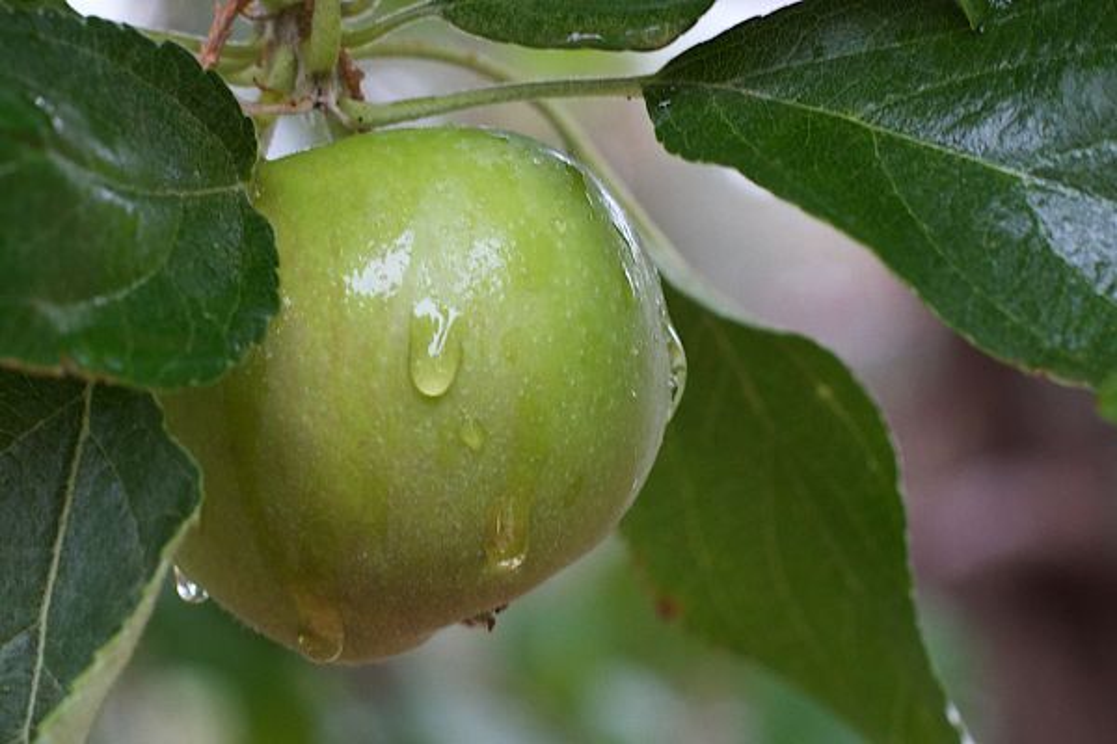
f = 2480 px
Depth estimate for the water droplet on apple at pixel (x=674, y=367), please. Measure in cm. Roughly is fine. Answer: Roughly 25 cm.
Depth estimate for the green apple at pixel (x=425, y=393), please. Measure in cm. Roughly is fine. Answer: Roughly 22 cm.
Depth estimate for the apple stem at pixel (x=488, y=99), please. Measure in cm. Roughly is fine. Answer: Roughly 24 cm.
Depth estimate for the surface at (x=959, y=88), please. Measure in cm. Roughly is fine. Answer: Roughly 23 cm.
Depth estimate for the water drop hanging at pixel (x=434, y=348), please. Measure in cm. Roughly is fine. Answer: Roughly 22 cm.
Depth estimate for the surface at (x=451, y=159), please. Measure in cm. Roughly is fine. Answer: Roughly 23 cm.
